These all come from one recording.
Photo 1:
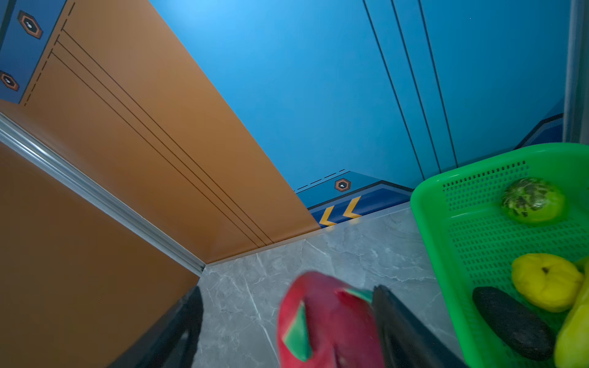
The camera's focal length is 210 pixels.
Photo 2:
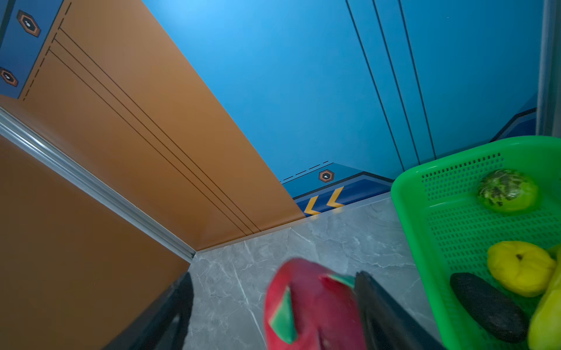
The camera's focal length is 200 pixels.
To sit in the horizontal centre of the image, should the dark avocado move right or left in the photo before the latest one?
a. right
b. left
b
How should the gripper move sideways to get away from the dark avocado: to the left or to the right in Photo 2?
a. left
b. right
a
